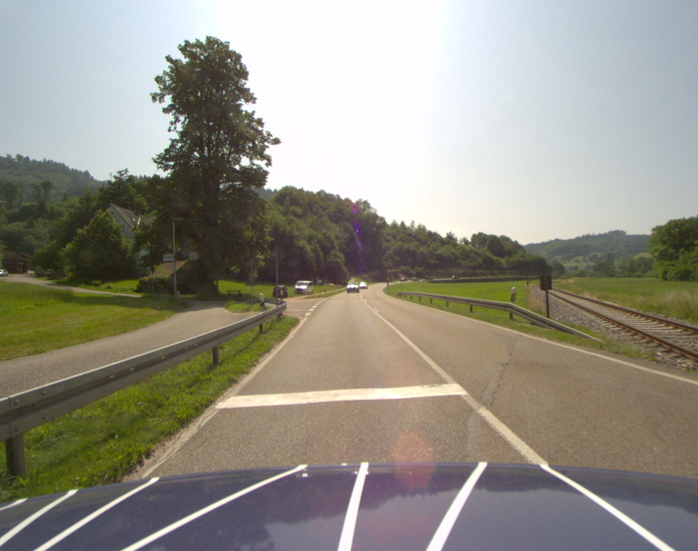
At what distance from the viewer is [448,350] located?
8065mm

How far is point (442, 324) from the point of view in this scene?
12.9m

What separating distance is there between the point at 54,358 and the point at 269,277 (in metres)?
70.8

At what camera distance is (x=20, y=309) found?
14569mm

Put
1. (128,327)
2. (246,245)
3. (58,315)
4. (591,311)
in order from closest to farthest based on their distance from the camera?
1. (128,327)
2. (58,315)
3. (591,311)
4. (246,245)

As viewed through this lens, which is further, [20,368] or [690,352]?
[690,352]

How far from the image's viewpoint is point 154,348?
8.98 meters

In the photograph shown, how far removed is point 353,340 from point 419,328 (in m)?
3.13

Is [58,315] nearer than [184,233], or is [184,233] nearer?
[58,315]

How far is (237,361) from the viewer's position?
25.3 feet

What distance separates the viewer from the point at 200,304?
96.8 ft

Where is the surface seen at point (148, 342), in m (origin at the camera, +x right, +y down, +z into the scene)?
(-5.60, 1.89, 10.02)

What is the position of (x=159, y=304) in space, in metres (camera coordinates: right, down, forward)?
(-12.10, 1.85, 22.92)

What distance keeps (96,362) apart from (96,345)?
105 inches

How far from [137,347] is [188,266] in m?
33.8

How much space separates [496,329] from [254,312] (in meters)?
14.1

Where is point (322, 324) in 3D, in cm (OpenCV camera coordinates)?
(-110, 209, 1487)

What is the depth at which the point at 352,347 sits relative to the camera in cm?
905

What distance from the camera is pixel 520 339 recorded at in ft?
30.5

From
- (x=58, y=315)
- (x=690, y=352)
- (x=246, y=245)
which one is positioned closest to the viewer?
(x=690, y=352)

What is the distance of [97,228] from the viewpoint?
191 ft

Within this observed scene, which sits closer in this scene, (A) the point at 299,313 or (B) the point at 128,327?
(B) the point at 128,327

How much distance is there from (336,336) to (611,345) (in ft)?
24.3
